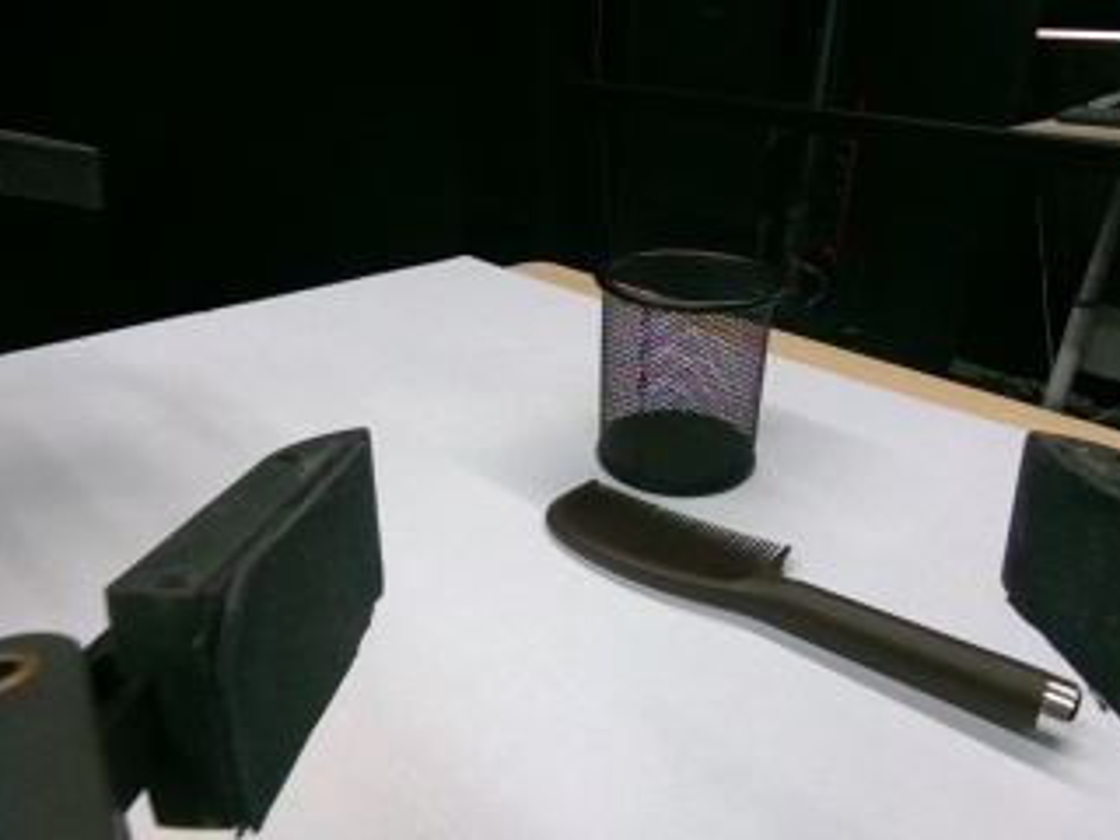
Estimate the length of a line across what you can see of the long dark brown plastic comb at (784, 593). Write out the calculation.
Physical size ≈ 21.1 cm
Opposite edges: (555, 503), (1076, 708)
Size in pixels = √((1076 − 555)² + (708 − 503)²) = 560 px
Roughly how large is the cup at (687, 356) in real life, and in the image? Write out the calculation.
Physical size ≈ 12.3 cm
Opposite edges: (687, 253), (687, 495)
Size in pixels = 495 − 253 = 242 px
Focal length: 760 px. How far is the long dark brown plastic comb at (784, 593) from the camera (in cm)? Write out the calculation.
Depth = focal length × physical size ÷ size in pixels = 760 × 21.1 ÷ 560 = 28.6 cm
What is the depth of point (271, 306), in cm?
58.1
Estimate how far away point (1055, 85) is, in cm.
149.6
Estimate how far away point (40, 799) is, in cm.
4.5
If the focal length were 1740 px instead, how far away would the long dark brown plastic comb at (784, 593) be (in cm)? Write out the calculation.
Depth = focal length × physical size ÷ size in pixels = 1740 × 21.1 ÷ 560 = 65.6 cm
